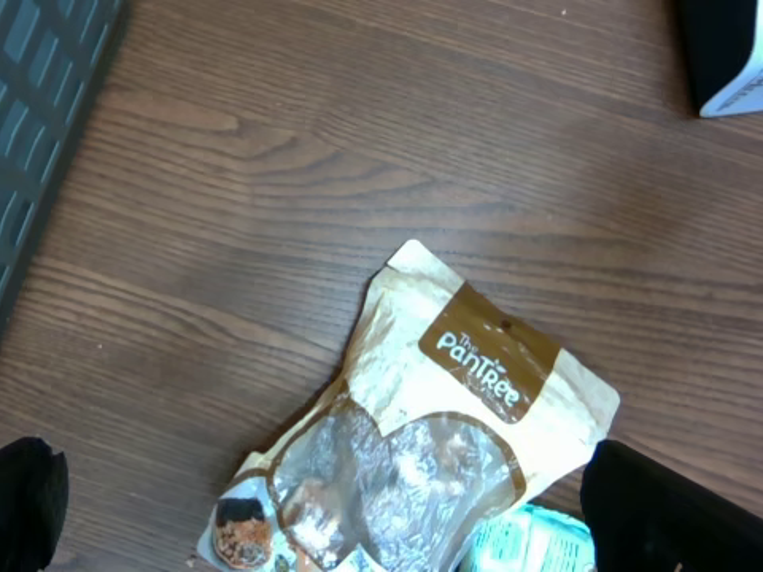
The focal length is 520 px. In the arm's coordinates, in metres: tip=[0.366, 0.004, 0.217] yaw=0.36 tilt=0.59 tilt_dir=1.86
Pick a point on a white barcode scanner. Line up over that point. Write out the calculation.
White barcode scanner: pixel (747, 37)
Where the gripper would land: (287, 389)
Gap right in the picture ≈ 0.262 m
Gap up in the picture ≈ 0.204 m
Picture right, in the arm's axes = (cos(yaw), sin(yaw)) = (cos(0.36), sin(0.36)) = (0.936, 0.352)
Picture up, in the arm's axes = (-sin(yaw), cos(yaw)) = (-0.352, 0.936)
Move = gap right * picture right + gap up * picture up = 0.262 * (0.936, 0.352) + 0.204 * (-0.352, 0.936) = (0.173, 0.283) m
Goal = tip + move = (0.366, 0.004) + (0.173, 0.283) = (0.539, 0.287) m
Length of the move = sqrt(0.173^2 + 0.283^2) = 0.332 m
Lined up to begin with (within 0.02 m)? 0.332 >= 0.02, so no
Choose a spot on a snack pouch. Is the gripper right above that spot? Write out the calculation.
Snack pouch: pixel (461, 412)
Where the gripper would land: (287, 389)
Gap right in the picture ≈ 0.096 m
Gap up in the picture ≈ -0.009 m
Picture right, in the arm's axes = (cos(yaw), sin(yaw)) = (cos(0.36), sin(0.36)) = (0.936, 0.352)
Picture up, in the arm's axes = (-sin(yaw), cos(yaw)) = (-0.352, 0.936)
Move = gap right * picture right + gap up * picture up = 0.096 * (0.936, 0.352) + (-0.009) * (-0.352, 0.936) = (0.093, 0.025) m
Goal = tip + move = (0.366, 0.004) + (0.093, 0.025) = (0.459, 0.029) m
Length of the move = sqrt(0.093^2 + 0.025^2) = 0.096 m
Lined up (within 0.02 m)? 0.096 >= 0.02, so no
